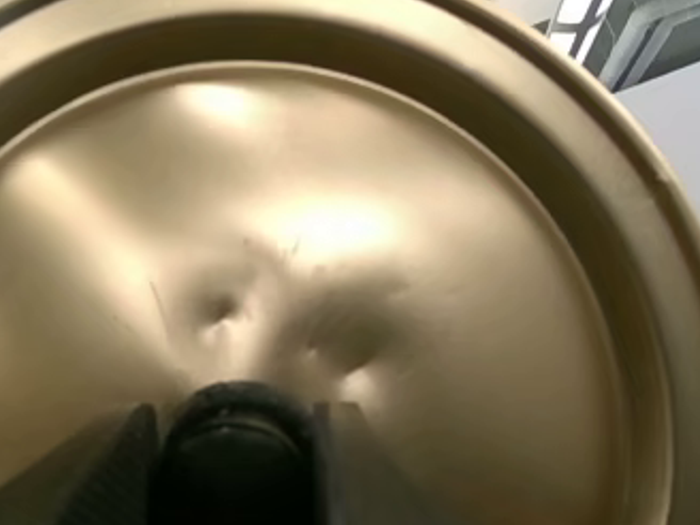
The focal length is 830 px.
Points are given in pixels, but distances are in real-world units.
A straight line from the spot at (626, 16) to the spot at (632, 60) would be 0.42 m long.
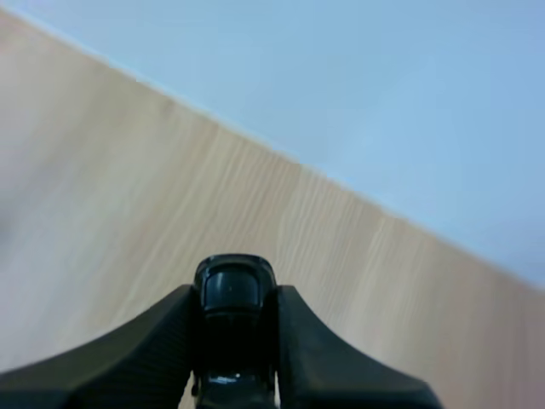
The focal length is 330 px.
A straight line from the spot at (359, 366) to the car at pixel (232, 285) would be 0.05 m long.
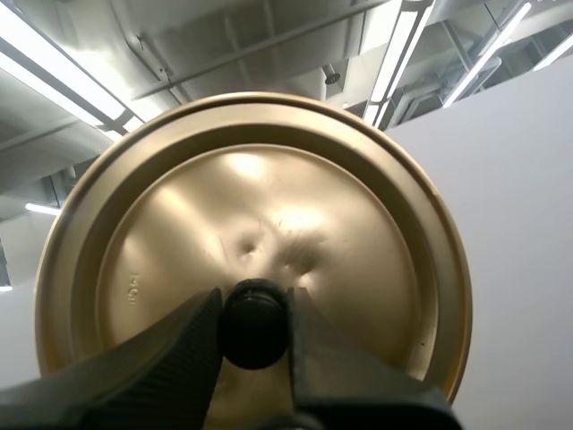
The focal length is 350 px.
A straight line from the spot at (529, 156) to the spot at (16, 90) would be 2.27 m long.
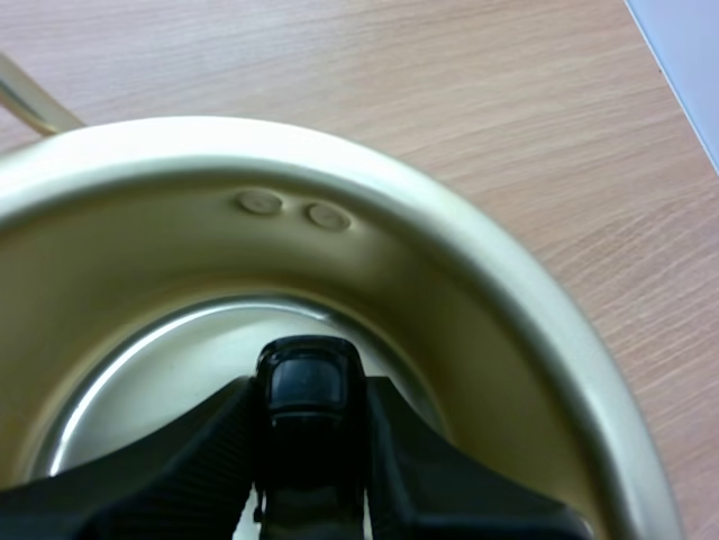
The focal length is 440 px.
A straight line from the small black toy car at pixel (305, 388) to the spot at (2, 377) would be 0.07 m long.
